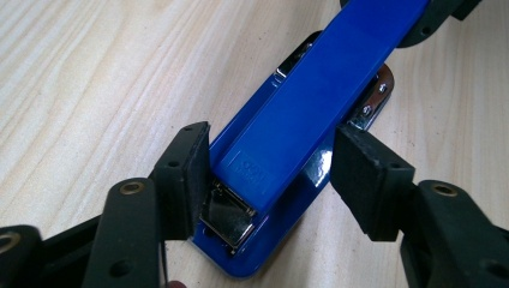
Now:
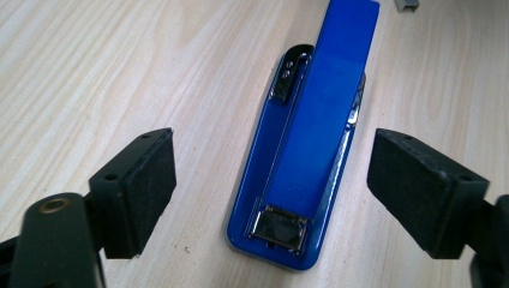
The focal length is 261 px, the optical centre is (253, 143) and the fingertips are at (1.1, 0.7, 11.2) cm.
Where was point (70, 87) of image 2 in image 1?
[16, 57]
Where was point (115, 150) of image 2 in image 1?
[75, 132]
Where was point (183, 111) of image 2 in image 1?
[157, 84]
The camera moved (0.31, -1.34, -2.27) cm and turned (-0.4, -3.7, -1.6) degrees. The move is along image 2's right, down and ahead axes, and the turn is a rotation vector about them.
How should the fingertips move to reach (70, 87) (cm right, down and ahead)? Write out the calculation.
Same point in image 1: (16, 57)
Lens distortion: small
With the camera's turn undone = (16, 57) rotated by (0.4, 3.7, 1.6) degrees = (47, 54)
Parallax in y = 54 - 87 = -33 px
Pixels from centre = 54 - 143 = -89 px
Depth = (focal length * move down - pixels from centre * move ahead) / parallax = (261 * (-1.34) - (-89) * (-2.27)) / (-33) = (-349.74 - 202.03) / (-33) = -551.77 / (-33) = 16.7 cm
Right of the camera ~ -11.9 cm
Down from the camera ~ -3.7 cm
Offset = (right, down, depth) - fingertips = (-11.9, -3.7, 16.7) - (1.1, 0.7, 11.2) = (-13.0, -4.4, 5.5) cm
Between the fingers? no
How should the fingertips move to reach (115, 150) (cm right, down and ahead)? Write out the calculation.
Same point in image 1: (75, 132)
Lens distortion: small
With the camera's turn undone = (75, 132) rotated by (0.4, 3.7, 1.6) degrees = (99, 126)
Parallax in y = 126 - 150 = -24 px
Pixels from centre = 126 - 143 = -17 px
Depth = (focal length * move down - pixels from centre * move ahead) / parallax = (261 * (-1.34) - (-17) * (-2.27)) / (-24) = (-349.74 - 38.59) / (-24) = -388.33 / (-24) = 16.2 cm
Right of the camera = (x - centre x) * depth / focal length = (115 - 253) * 16.2 / 261 = -8.6 cm
Down from the camera = (y - centre y) * depth / focal length = (150 - 143) * 16.2 / 261 = 0.4 cm
Offset = (right, down, depth) - fingertips = (-8.6, 0.4, 16.2) - (1.1, 0.7, 11.2) = (-9.7, -0.3, 5.0) cm
Between the fingers? no
